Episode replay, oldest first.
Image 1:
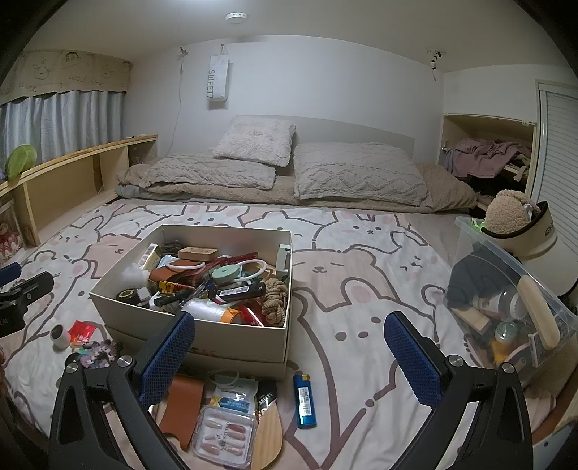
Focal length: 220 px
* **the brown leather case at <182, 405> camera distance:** 0.21 m
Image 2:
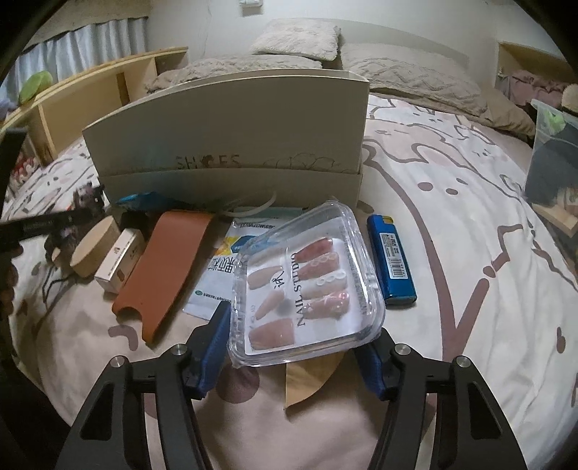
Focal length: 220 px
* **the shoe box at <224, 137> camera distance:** 0.15 m
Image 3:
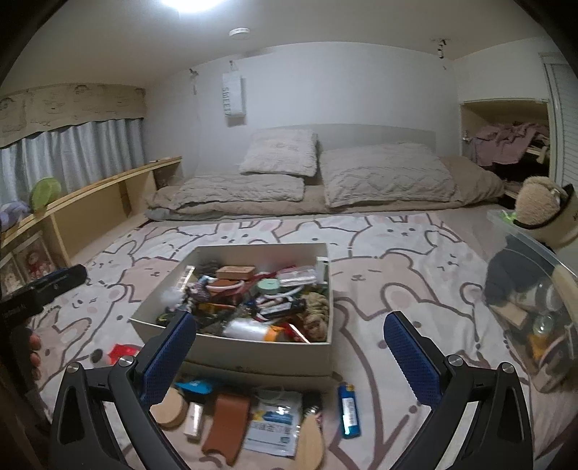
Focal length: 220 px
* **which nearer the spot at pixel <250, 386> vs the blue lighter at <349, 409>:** The blue lighter at <349, 409>
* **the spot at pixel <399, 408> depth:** 0.22 m
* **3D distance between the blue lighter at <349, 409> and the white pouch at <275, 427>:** 0.10 m
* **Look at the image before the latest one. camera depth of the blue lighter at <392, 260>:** 0.14 m
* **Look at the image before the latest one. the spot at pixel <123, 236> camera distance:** 0.15 m
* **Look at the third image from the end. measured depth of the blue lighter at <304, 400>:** 0.24 m
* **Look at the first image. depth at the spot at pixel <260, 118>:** 1.09 m
